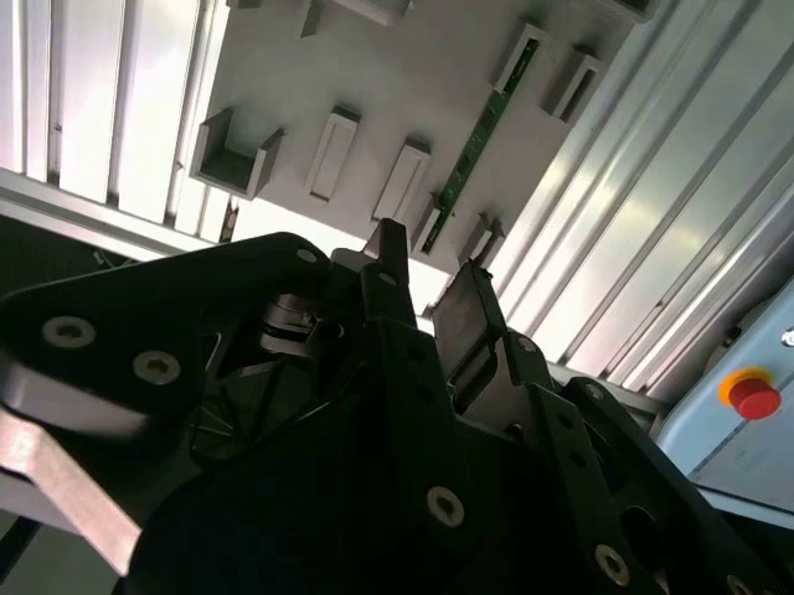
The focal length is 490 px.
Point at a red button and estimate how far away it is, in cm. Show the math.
Pixel: (757, 399)
Edge pixels: (755, 379), (755, 419)
Size in pixels = 419 - 379 = 40 px
Actual size ≈ 2.8 cm
Distance from the camera = focal length * actual size / size in pixels = 490 * 2.8 / 40 = 34.3 cm
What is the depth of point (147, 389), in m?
0.065
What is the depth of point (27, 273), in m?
1.320
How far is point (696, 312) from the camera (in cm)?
37.0
